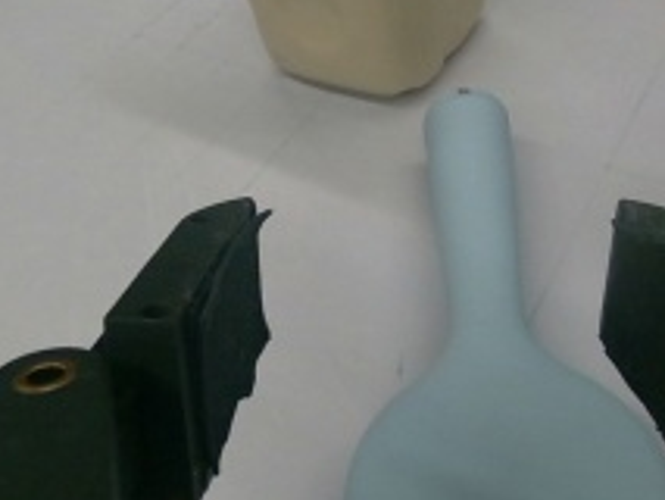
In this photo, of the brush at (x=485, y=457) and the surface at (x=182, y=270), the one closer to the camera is the surface at (x=182, y=270).
